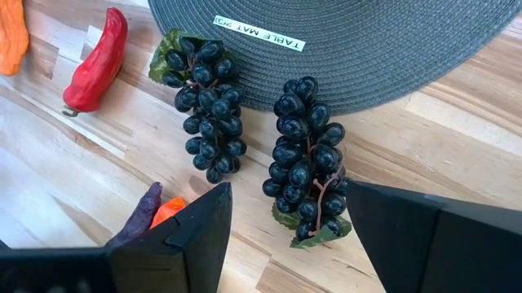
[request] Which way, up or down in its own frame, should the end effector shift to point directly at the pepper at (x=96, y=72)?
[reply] up
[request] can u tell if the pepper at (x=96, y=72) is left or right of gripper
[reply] left
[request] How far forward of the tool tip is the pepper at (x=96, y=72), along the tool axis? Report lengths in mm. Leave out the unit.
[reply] 207
